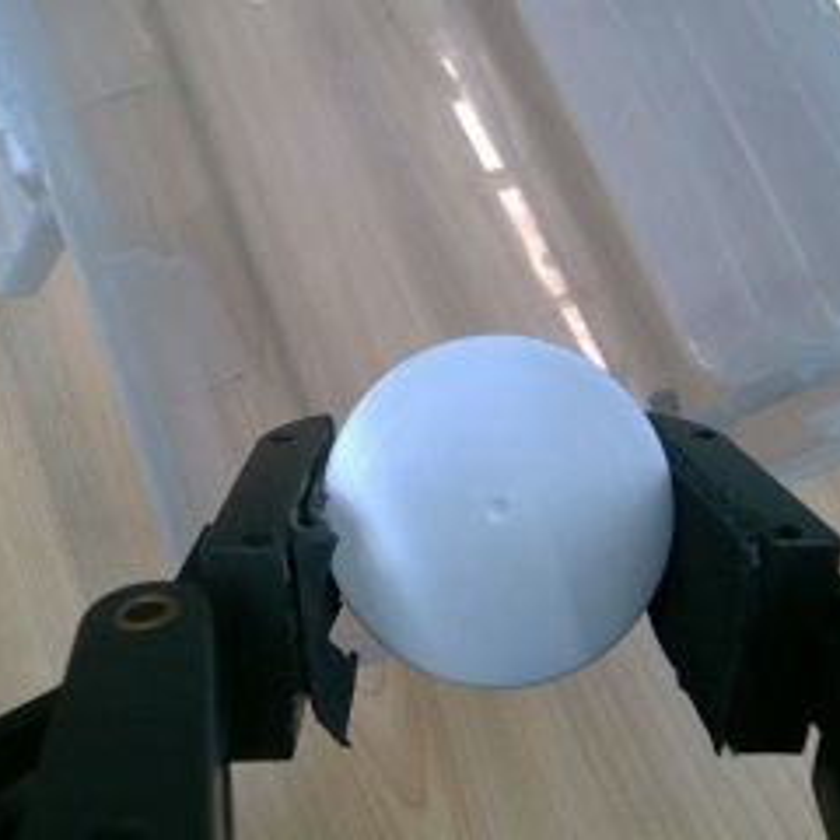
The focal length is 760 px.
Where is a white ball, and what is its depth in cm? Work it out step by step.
Location: (498, 474)
Edge pixels: (498, 337), (498, 684)
Apparent span = 684 - 337 = 347 px
Real span ~ 4.0 cm
Depth = focal length * real span / apparent span = 760 * 4.0 / 347 = 8.8 cm
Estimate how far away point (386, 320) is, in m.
0.270
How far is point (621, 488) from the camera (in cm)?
8.7
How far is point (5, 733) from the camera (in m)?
0.064
